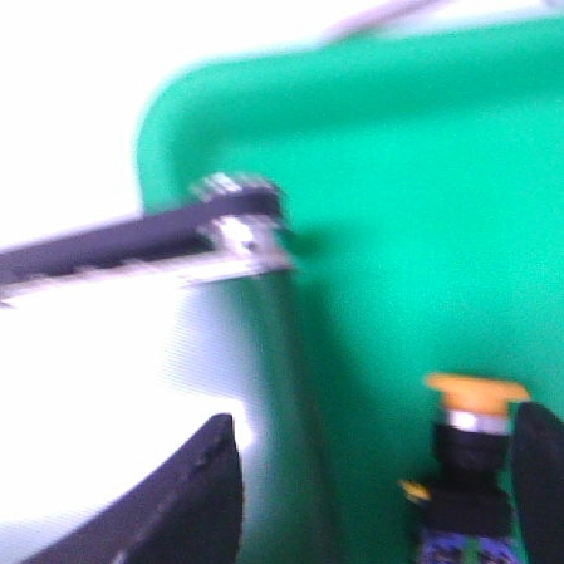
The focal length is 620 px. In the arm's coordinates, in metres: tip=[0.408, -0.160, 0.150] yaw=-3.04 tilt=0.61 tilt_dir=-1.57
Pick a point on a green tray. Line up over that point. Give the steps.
Green tray: at (533, 201)
Going straight down, the gripper lands at: (363, 449)
Error right in the image ≈ 0.075 m
Error up in the image ≈ 0.102 m
Image right, in the arm's axes = (cos(yaw), sin(yaw)) = (cos(-3.04), sin(-3.04)) = (-0.995, -0.101)
Image up, in the arm's axes = (-sin(yaw), cos(yaw)) = (0.101, -0.995)
Move = error right * image right + error up * image up = 0.075 * (-0.995, -0.101) + 0.102 * (0.101, -0.995) = (-0.064, -0.109) m
Goal = tip + move = (0.408, -0.160) + (-0.064, -0.109) = (0.344, -0.269) m
Distance to move = sqrt((-0.064)^2 + (-0.109)^2) = 0.126 m
Lined up before the move (within 0.02 m)? 0.126 >= 0.02, so no
